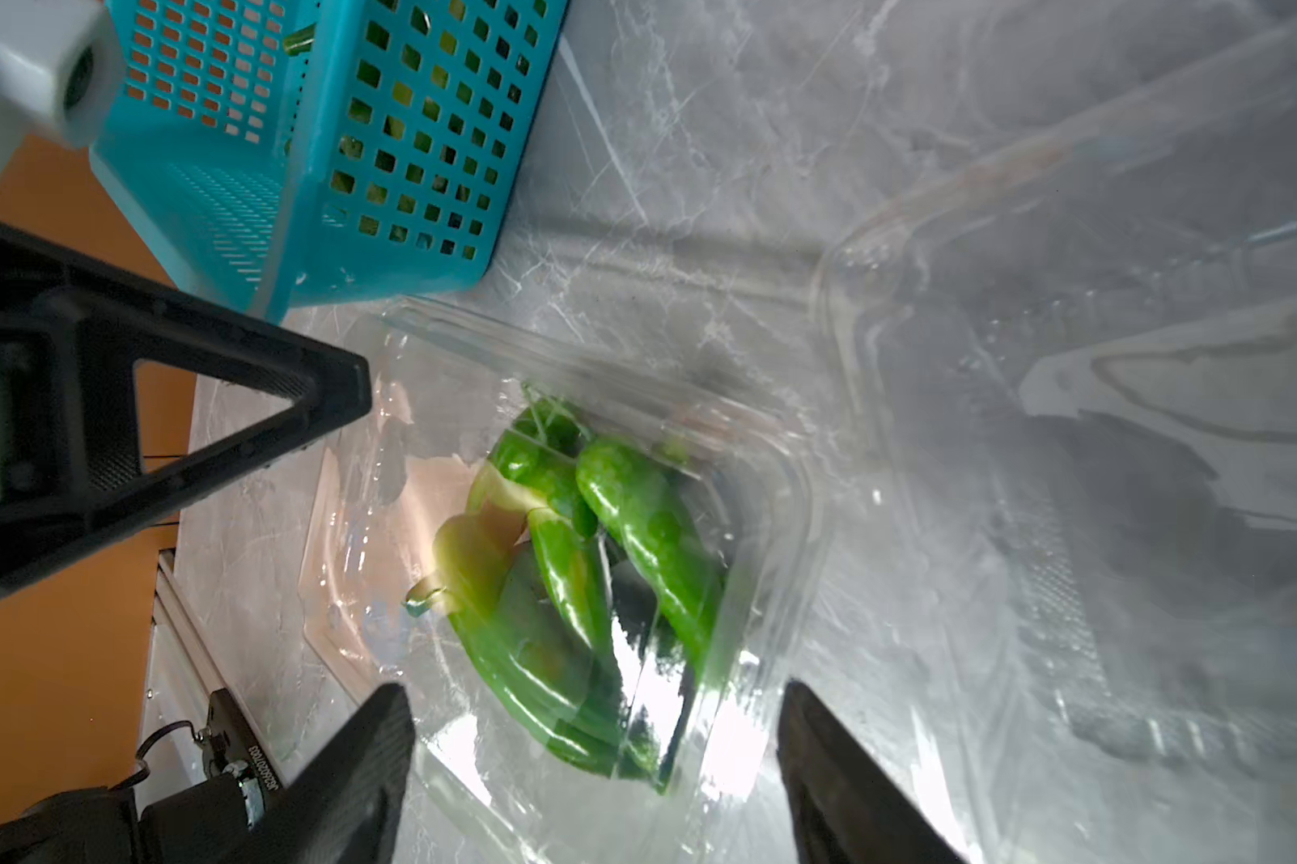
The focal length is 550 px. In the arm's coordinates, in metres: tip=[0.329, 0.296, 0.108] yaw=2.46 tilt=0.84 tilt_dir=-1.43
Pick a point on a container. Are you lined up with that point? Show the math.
Container: at (577, 833)
Where the gripper would land if it went straight down: (789, 599)
Error right in the image ≈ -0.087 m
Error up in the image ≈ -0.100 m
Image right, in the arm's axes = (cos(yaw), sin(yaw)) = (cos(2.46), sin(2.46)) = (-0.777, 0.630)
Image up, in the arm's axes = (-sin(yaw), cos(yaw)) = (-0.630, -0.777)
Move = error right × image right + error up × image up = -0.087 × (-0.777, 0.630) + (-0.100) × (-0.630, -0.777) = (0.131, 0.023) m
Target = tip + move = (0.329, 0.296) + (0.131, 0.023) = (0.460, 0.319) m
Distance to move = √(0.131² + 0.023²) = 0.133 m
Lined up (within 0.02 m)? 0.133 ≥ 0.02, so no
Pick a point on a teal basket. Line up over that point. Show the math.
Teal basket: at (307, 180)
Where the gripper would land if it went straight down: (789, 599)
Error right in the image ≈ -0.109 m
Error up in the image ≈ 0.118 m
Image right, in the arm's axes = (cos(yaw), sin(yaw)) = (cos(2.46), sin(2.46)) = (-0.777, 0.630)
Image up, in the arm's axes = (-sin(yaw), cos(yaw)) = (-0.630, -0.777)
Move = error right × image right + error up × image up = -0.109 × (-0.777, 0.630) + 0.118 × (-0.630, -0.777) = (0.010, -0.160) m
Target = tip + move = (0.329, 0.296) + (0.010, -0.160) = (0.339, 0.136) m
Distance to move = √(0.010² + (-0.160)²) = 0.160 m
Lined up before moving (within 0.02 m)? 0.160 ≥ 0.02, so no
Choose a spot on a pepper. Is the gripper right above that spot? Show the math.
Pepper: at (620, 500)
Where the gripper would land if it went straight down: (789, 599)
Error right in the image ≈ -0.050 m
Error up in the image ≈ 0.027 m
Image right, in the arm's axes = (cos(yaw), sin(yaw)) = (cos(2.46), sin(2.46)) = (-0.777, 0.630)
Image up, in the arm's axes = (-sin(yaw), cos(yaw)) = (-0.630, -0.777)
Move = error right × image right + error up × image up = -0.050 × (-0.777, 0.630) + 0.027 × (-0.630, -0.777) = (0.022, -0.052) m
Target = tip + move = (0.329, 0.296) + (0.022, -0.052) = (0.351, 0.244) m
Distance to move = √(0.022² + (-0.052)²) = 0.056 m
Lined up (within 0.02 m)? 0.056 ≥ 0.02, so no
